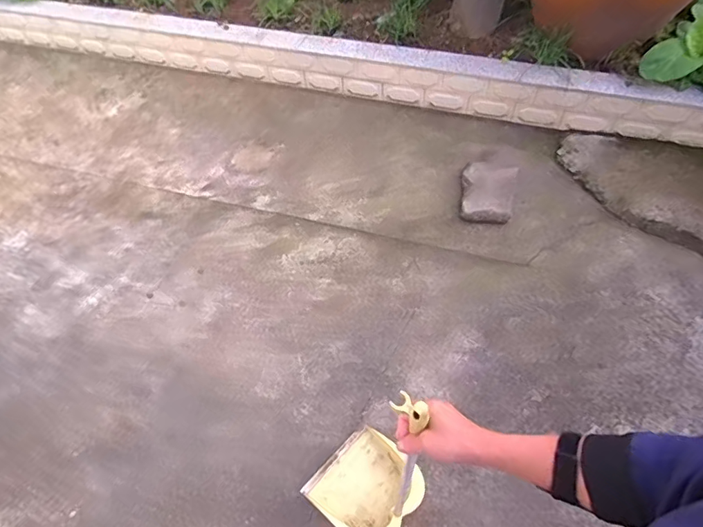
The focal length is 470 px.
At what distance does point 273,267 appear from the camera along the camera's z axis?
5.802ft

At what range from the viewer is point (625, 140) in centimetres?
196.6

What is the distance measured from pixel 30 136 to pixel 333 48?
1562 mm

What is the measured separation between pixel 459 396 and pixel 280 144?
1.315 m

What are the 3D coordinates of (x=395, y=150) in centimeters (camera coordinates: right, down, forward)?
(19.2, -50.1, 209.9)

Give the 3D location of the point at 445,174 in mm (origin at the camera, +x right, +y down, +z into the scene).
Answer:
(390, -372, 1991)

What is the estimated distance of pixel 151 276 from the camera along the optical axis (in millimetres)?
1757

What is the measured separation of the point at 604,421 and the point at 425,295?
0.646m

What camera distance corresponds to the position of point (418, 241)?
181.2cm

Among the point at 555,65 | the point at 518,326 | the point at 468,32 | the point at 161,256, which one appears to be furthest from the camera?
the point at 468,32

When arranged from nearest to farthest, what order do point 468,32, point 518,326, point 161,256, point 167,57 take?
point 518,326
point 161,256
point 468,32
point 167,57

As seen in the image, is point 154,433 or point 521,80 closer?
point 154,433

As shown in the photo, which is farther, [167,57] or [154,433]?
[167,57]

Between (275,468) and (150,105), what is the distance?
6.145 feet

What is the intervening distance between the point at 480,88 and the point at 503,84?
9.6cm

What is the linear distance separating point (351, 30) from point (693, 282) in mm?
1785

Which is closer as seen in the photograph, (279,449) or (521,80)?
(279,449)

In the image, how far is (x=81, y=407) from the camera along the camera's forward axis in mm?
1496

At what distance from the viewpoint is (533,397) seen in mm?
1425

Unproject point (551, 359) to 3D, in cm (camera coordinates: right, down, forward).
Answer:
(62.2, 30.2, 149.8)

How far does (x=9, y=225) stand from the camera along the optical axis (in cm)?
197.5

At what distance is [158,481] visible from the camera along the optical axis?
1361mm

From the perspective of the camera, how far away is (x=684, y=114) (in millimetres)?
1880
